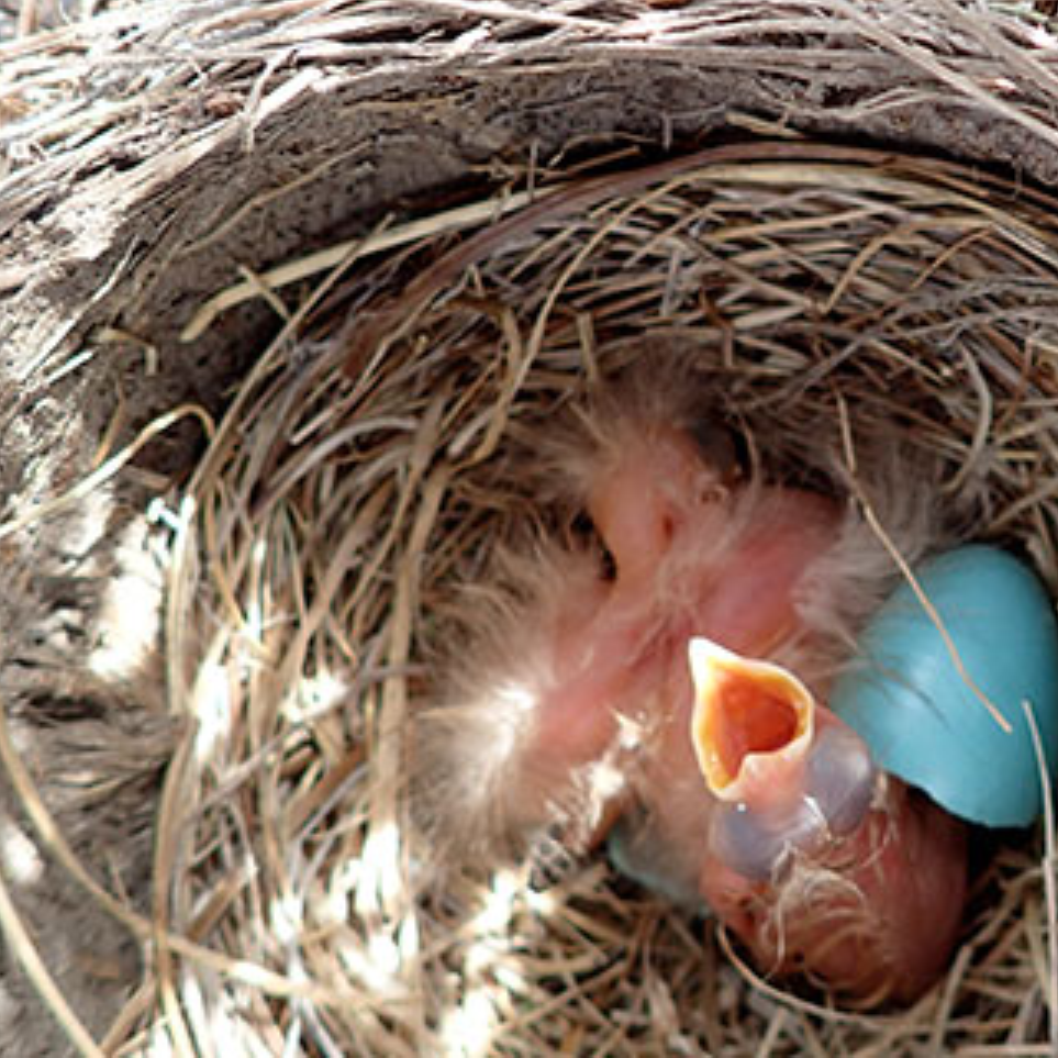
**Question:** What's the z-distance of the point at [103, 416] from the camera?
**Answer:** Estimated at 18.8 cm.

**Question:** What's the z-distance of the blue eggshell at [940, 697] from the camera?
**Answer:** Estimated at 18.6 cm.

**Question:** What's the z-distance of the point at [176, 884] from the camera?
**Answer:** Estimated at 18.9 cm.

